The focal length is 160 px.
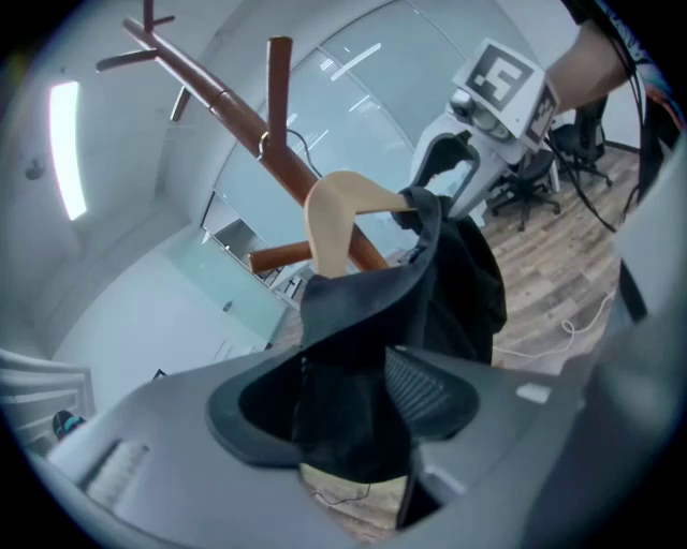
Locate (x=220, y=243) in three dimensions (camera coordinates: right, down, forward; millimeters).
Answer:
(-2254, -517, 2475)

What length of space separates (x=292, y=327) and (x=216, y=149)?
2.814m

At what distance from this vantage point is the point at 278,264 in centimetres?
12.3

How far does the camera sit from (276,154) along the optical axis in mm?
123

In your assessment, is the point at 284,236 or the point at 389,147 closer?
the point at 389,147

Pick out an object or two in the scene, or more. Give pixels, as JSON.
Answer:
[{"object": "garment", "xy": [461, 280]}, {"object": "hanger", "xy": [333, 213]}]

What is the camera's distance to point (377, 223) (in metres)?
1.780

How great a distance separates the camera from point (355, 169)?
1.561 metres

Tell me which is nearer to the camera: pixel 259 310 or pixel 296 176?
pixel 296 176

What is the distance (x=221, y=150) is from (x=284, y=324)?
2.819 m

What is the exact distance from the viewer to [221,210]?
2.298 m

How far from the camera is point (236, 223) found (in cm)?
298.9

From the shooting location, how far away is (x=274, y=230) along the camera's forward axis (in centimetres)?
212.0

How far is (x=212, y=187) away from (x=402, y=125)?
2.544m

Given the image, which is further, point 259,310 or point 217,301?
point 259,310

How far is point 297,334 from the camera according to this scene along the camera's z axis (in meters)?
2.291

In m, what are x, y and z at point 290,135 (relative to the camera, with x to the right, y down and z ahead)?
(-0.597, -1.482, 1.389)

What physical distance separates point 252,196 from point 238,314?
1.785 m
